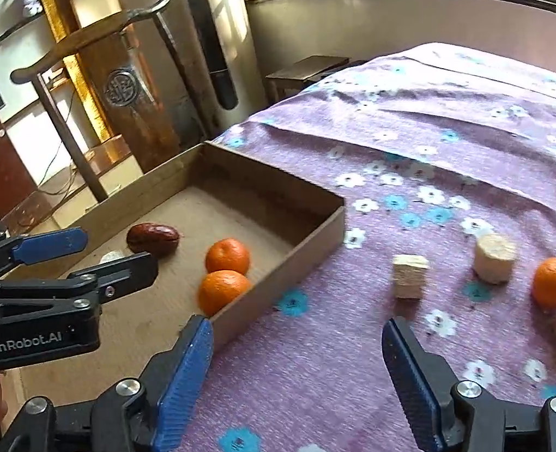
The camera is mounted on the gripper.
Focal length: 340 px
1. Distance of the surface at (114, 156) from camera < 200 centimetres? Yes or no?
Yes.
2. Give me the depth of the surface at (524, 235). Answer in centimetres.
Its depth is about 21.7 centimetres.
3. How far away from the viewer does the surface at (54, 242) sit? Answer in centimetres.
Estimated at 19.0 centimetres.
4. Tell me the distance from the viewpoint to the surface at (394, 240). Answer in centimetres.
Estimated at 24.9 centimetres.
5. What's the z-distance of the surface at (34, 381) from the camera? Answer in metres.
Depth: 0.202 metres.
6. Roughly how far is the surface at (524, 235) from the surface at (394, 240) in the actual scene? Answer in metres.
approx 0.112 metres
